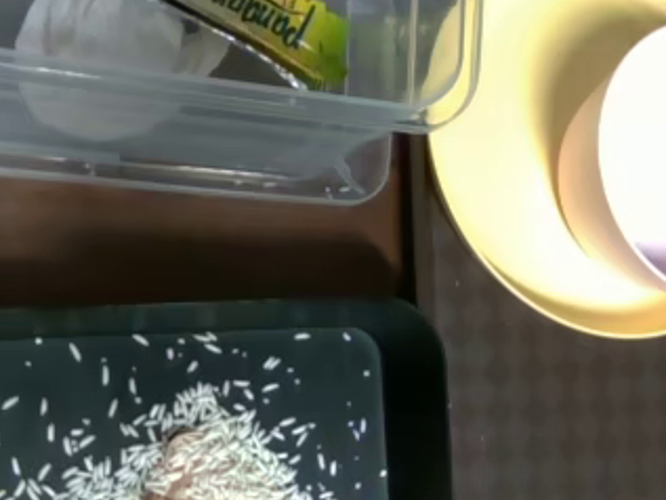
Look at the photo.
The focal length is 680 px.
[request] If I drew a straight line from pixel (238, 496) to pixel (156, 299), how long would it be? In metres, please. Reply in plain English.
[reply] Measured in 3D, the distance from pixel (238, 496) to pixel (156, 299) is 0.085 metres.
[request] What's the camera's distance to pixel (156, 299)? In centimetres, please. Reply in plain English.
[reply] Pixel (156, 299) sits 26.8 centimetres from the camera.
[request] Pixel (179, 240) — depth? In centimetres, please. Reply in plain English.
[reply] Pixel (179, 240) has a depth from the camera of 27.4 centimetres.
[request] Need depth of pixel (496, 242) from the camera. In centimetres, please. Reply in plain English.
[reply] In this image, the depth of pixel (496, 242) is roughly 31.0 centimetres.
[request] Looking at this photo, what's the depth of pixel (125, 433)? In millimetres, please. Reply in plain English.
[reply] From the viewpoint of this photo, pixel (125, 433) is 253 millimetres away.
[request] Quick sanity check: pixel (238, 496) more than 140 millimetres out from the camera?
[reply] Yes
